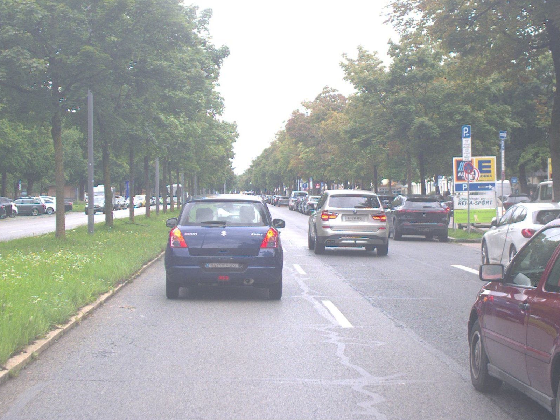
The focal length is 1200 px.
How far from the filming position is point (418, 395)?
9.18 meters

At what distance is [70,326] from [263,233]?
4110mm

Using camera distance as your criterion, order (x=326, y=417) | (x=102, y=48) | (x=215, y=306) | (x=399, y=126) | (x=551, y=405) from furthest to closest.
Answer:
1. (x=399, y=126)
2. (x=102, y=48)
3. (x=215, y=306)
4. (x=326, y=417)
5. (x=551, y=405)

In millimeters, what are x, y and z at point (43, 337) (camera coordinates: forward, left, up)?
(11382, 2245, -1207)

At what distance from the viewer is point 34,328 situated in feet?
36.2

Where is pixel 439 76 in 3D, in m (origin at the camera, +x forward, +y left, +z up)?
(48.91, -6.50, 5.40)

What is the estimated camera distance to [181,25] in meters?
29.1

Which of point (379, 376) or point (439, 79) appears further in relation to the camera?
point (439, 79)

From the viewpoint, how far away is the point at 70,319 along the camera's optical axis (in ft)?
42.2

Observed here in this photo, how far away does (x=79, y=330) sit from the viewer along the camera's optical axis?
42.9 ft

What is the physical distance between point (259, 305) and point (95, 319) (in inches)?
113

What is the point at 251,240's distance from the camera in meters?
16.0

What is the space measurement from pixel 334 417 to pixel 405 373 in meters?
2.14

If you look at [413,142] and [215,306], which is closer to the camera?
[215,306]

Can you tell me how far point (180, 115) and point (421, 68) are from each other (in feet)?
39.6

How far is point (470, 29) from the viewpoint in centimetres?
2640

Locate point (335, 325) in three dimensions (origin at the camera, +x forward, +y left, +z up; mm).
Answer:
(13745, -637, -1311)

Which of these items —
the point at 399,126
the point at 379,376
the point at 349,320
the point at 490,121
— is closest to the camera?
the point at 379,376

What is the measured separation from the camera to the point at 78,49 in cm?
2674

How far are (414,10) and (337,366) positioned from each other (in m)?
23.2

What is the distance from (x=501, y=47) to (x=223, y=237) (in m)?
17.6

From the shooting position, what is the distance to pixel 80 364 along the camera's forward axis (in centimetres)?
1047

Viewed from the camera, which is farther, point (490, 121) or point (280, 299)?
point (490, 121)
